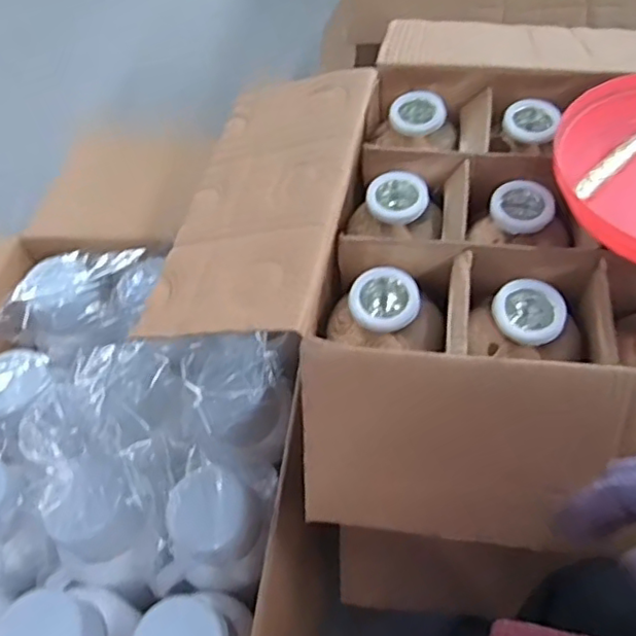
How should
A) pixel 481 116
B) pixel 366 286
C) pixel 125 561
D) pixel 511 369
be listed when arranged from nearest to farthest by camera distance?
pixel 511 369 < pixel 366 286 < pixel 481 116 < pixel 125 561

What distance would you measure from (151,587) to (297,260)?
1.341ft

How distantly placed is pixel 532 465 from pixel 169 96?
5.078ft

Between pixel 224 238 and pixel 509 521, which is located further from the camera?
pixel 224 238

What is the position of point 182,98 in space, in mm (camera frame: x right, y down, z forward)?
(-371, -609, 1757)

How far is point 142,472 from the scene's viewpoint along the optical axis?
69.9cm

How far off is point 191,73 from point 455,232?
1.391 metres

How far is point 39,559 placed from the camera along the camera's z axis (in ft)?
2.418

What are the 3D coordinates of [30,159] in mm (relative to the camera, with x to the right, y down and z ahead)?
(-776, -436, 1772)

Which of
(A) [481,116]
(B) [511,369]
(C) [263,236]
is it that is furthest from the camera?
(A) [481,116]

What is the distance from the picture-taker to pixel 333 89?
693 millimetres

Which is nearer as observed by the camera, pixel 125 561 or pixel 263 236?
pixel 263 236

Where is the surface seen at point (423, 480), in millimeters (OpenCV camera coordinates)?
(92, 137, 559)

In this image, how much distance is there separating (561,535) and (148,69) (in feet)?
5.433

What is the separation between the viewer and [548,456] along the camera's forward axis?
51.8cm

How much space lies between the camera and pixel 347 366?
1.679ft

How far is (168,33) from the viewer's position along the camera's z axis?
1734 millimetres

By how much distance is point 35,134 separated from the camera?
1769mm

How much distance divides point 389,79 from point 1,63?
4.719 feet

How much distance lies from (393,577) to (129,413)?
13.74 inches

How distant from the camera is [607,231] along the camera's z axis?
51.1cm

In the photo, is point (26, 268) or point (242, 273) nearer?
point (242, 273)

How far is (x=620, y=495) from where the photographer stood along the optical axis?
0.336 m
